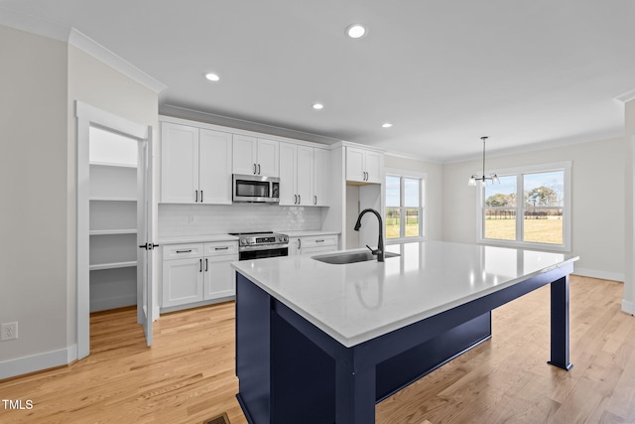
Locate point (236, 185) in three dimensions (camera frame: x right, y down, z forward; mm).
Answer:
(-1132, -375, 3930)

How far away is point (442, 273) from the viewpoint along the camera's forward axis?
1546 millimetres

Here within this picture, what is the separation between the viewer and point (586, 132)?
473 cm

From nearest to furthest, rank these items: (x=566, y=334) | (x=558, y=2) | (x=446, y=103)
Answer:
(x=558, y=2) → (x=566, y=334) → (x=446, y=103)

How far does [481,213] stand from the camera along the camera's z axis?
21.9ft

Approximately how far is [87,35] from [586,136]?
279 inches

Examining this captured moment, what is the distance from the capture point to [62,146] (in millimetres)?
2186

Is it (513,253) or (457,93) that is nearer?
(513,253)

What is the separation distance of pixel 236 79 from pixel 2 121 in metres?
1.82

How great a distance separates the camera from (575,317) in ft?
10.6

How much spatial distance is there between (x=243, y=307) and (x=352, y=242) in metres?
4.02

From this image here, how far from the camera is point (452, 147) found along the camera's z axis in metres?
5.79

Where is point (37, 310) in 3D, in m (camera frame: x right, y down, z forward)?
(-2.10, 0.74, 2.10)

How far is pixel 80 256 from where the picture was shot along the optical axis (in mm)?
2283

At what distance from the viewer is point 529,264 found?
1764mm

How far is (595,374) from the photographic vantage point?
209cm

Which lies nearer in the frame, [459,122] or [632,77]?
[632,77]

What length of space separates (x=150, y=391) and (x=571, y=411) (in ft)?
8.84

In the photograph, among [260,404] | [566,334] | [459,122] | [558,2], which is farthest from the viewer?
[459,122]

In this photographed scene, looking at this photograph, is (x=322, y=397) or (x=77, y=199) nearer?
(x=322, y=397)

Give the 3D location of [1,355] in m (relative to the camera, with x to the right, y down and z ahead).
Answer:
(-2.26, 1.03, 2.01)

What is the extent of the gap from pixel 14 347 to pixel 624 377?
14.6 feet

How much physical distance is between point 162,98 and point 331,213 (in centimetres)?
294
